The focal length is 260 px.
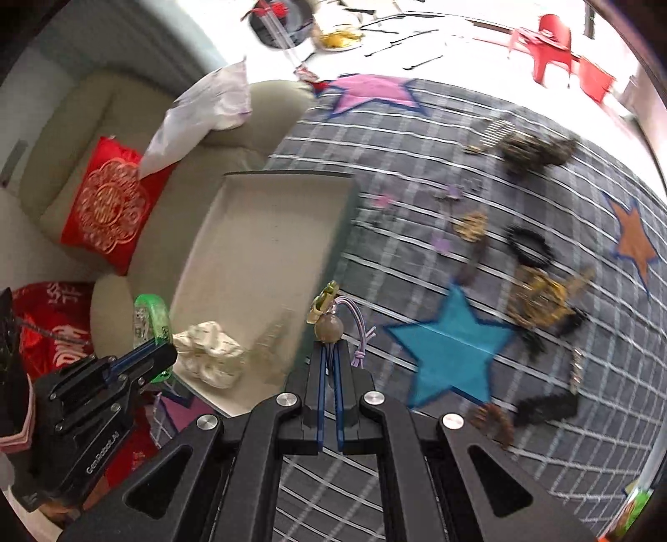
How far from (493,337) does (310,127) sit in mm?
384

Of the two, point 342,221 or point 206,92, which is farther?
point 206,92

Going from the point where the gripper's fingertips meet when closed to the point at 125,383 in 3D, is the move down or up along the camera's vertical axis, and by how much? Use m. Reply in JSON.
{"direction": "down", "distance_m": 0.026}

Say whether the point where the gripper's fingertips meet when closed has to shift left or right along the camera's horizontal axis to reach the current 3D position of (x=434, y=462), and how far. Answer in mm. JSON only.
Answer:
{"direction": "right", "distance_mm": 32}

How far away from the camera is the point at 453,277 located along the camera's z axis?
0.768 feet

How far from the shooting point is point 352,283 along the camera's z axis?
0.267 m

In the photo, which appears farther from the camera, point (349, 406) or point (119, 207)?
point (119, 207)

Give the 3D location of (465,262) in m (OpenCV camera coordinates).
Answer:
(0.141, -0.023, 0.233)

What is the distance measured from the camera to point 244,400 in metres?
0.269

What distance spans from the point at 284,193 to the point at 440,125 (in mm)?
242

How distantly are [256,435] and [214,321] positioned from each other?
10.54 inches

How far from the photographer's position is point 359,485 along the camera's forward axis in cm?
20.7

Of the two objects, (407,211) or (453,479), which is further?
(407,211)

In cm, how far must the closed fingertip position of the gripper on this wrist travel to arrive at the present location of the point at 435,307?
14.8

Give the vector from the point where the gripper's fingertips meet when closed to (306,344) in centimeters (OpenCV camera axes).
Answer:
(-2.1, 2.3, 12.2)

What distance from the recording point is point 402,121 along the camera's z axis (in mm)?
305

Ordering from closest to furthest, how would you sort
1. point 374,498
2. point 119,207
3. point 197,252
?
point 374,498 → point 197,252 → point 119,207

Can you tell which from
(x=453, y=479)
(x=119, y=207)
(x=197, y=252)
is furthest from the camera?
(x=119, y=207)

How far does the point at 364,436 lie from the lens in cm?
6.7

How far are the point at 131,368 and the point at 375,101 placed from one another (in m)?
0.458

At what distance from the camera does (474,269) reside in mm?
228

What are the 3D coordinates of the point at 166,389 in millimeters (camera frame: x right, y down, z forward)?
(-254, 166, 325)

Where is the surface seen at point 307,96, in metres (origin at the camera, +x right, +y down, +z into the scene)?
(-0.048, -0.464, 0.508)

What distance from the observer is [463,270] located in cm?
23.2

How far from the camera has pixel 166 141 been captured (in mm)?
549

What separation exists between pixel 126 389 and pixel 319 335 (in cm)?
12.9

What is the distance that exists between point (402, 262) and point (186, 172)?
65.7 centimetres
